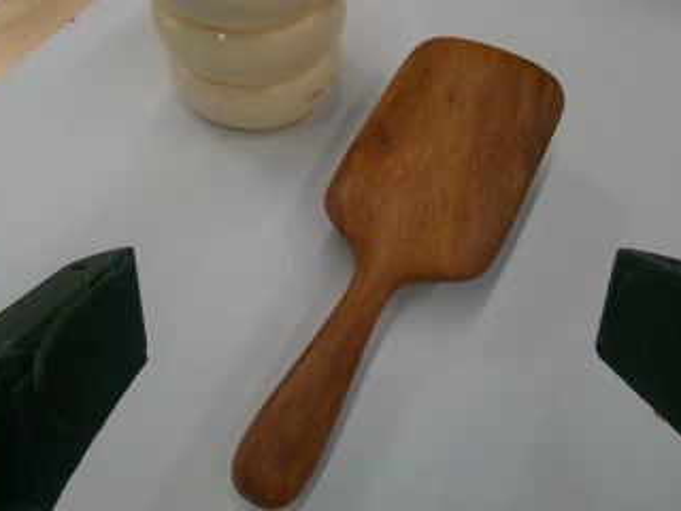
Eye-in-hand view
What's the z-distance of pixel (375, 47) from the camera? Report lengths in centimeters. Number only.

31.4

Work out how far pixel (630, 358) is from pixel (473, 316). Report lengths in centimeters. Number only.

13.4

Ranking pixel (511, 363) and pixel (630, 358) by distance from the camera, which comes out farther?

pixel (511, 363)

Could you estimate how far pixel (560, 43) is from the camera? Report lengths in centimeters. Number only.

32.3

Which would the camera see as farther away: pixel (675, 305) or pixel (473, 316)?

pixel (473, 316)

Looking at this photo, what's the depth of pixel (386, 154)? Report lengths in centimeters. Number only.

21.6

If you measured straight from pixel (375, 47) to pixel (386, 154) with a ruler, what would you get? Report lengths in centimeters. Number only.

13.5

